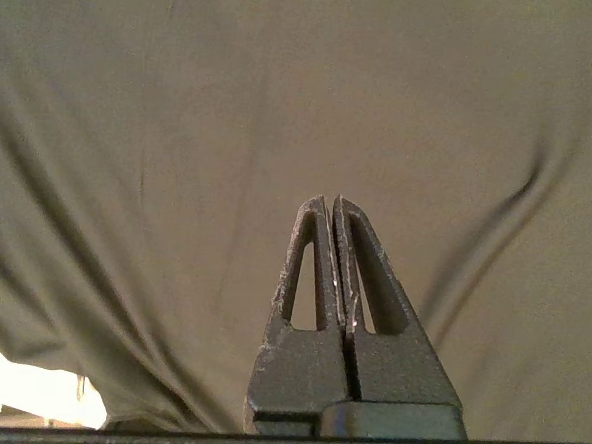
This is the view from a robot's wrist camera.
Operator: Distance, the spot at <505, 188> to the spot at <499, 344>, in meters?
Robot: 0.071
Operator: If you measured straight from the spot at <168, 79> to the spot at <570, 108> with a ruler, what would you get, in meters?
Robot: 0.190
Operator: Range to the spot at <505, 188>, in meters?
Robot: 0.170
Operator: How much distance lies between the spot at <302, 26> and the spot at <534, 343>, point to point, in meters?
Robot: 0.180
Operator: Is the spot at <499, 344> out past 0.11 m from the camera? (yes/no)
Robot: Yes
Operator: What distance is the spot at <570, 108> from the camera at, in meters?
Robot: 0.159
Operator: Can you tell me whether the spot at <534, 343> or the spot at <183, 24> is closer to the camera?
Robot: spot at <534, 343>
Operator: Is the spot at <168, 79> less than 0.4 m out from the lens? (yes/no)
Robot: Yes
